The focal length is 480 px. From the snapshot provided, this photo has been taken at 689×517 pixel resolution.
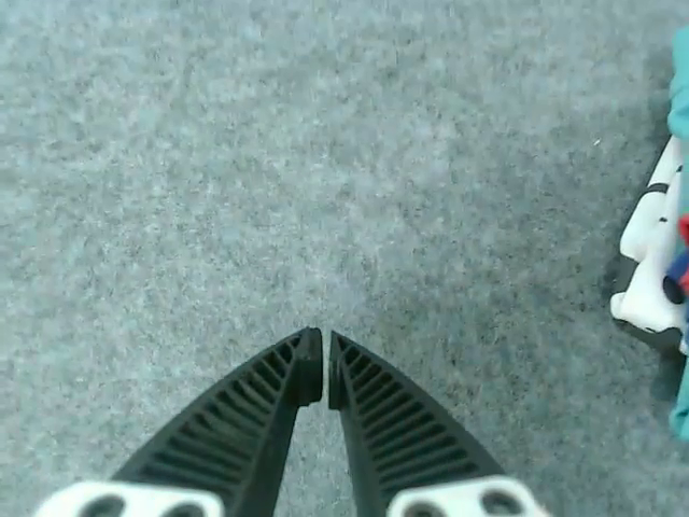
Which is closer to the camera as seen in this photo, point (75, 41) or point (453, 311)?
point (453, 311)

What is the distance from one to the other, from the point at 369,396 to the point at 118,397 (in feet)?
0.398

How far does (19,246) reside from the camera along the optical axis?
0.663 feet

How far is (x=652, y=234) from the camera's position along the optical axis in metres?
0.177

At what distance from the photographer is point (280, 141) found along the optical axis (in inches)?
8.53

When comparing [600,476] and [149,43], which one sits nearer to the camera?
[600,476]

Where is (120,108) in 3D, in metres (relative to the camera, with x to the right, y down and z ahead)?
(-0.107, -0.069, 0.223)

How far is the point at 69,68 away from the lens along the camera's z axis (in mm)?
230

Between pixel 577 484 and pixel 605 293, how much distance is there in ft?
0.239

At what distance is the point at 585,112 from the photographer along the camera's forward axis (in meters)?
0.220

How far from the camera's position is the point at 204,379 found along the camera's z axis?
0.607 feet

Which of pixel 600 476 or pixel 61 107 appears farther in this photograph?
pixel 61 107

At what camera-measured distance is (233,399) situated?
9.9 cm

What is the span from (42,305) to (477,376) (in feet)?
0.569

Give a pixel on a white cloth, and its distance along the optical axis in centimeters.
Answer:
[648, 242], 17.6 centimeters

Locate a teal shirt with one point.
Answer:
[680,75]

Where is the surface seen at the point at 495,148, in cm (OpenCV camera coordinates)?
(6.2, -4.9, 21.5)

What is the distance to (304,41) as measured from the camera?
234 millimetres

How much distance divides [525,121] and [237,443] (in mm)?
189
